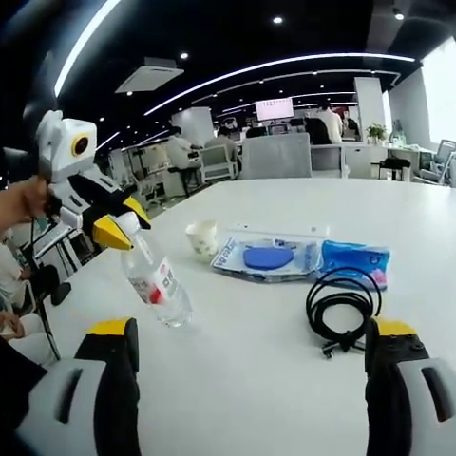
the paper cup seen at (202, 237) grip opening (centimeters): 6.5
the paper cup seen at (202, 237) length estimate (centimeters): 10.1
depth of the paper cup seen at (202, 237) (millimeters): 452
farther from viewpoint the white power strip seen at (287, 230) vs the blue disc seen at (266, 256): white power strip
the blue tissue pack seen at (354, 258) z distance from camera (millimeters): 334
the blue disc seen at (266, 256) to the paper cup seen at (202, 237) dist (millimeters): 150
